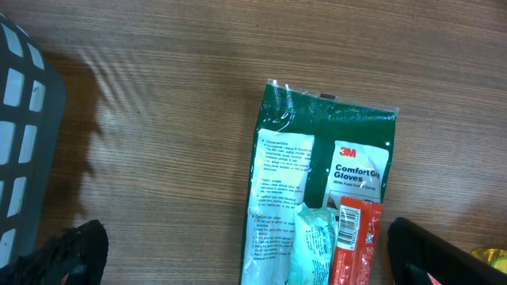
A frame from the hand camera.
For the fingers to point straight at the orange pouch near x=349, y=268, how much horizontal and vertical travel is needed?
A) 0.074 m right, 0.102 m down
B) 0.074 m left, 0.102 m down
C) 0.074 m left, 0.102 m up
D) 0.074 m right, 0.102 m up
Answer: A
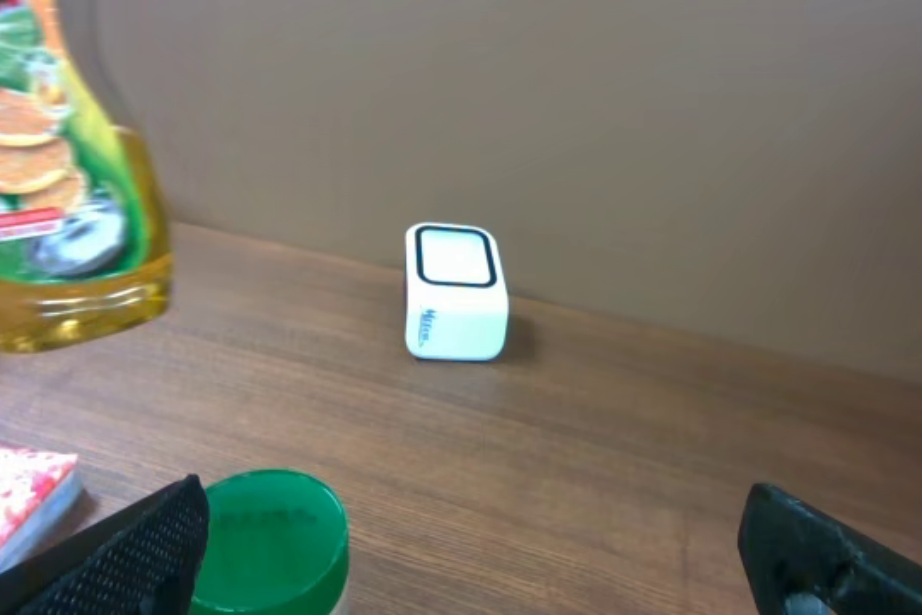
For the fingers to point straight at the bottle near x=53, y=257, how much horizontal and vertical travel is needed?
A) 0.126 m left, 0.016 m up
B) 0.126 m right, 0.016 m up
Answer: A
